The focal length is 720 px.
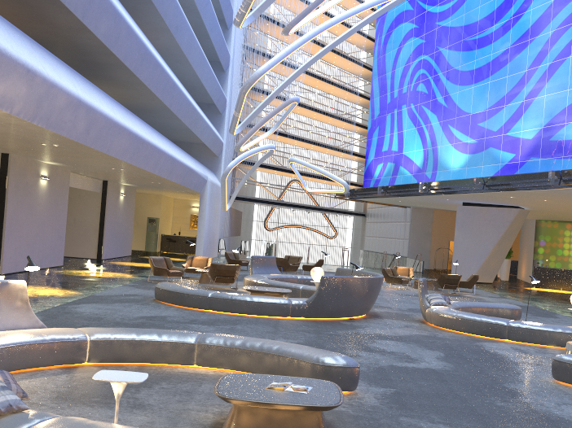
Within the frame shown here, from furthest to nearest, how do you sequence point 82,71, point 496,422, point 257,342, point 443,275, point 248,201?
point 248,201, point 443,275, point 82,71, point 257,342, point 496,422

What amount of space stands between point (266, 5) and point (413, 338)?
14.8 metres

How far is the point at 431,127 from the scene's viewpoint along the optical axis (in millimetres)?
37884

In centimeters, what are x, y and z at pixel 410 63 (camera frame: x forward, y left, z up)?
(4105, -703, 849)

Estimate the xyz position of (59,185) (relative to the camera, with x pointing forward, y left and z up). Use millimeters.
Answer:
(24703, 7739, 982)

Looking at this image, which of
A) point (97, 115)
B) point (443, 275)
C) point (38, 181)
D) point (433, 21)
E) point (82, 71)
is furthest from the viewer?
point (433, 21)

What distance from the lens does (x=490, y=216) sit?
1454 inches

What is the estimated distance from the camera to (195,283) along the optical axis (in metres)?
22.6

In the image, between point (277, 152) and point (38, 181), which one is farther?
point (277, 152)

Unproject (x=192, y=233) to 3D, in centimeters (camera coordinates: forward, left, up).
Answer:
(4799, 620, -133)

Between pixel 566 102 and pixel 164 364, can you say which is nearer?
pixel 164 364

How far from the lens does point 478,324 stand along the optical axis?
48.4 feet

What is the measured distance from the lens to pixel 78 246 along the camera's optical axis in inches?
1228

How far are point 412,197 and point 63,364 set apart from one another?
31945mm

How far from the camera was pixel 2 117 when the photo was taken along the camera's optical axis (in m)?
12.7

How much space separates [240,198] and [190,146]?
24.0ft

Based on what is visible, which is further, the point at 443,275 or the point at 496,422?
the point at 443,275

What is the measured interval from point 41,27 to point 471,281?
1787 centimetres

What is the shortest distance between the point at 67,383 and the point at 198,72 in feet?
85.3

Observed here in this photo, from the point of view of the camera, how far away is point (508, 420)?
25.6 feet

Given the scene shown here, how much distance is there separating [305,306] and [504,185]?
16983 mm

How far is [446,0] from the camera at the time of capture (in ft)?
123

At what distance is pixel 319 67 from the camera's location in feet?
188
